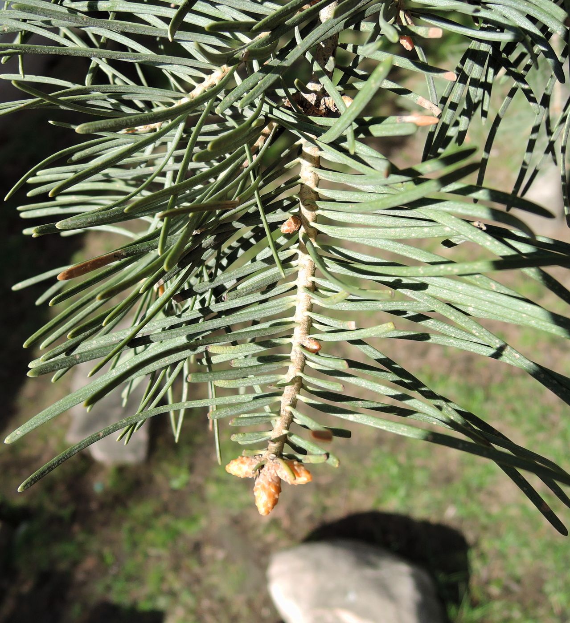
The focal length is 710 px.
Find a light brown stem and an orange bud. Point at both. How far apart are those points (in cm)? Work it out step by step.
Light brown stem: pixel (301, 297), depth ≈ 15.9 cm
Orange bud: pixel (267, 490), depth ≈ 15.6 cm
Gap in the image plane ≈ 4.3 cm
Depth gap = 15.9 - 15.6 = 0.3 cm
Straight-line distance = √(gap in the image plane² + depth gap²) = √(4.3² + 0.3²) = 4.3 cm
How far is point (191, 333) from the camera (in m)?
0.155
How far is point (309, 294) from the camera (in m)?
0.158
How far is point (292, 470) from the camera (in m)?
0.157
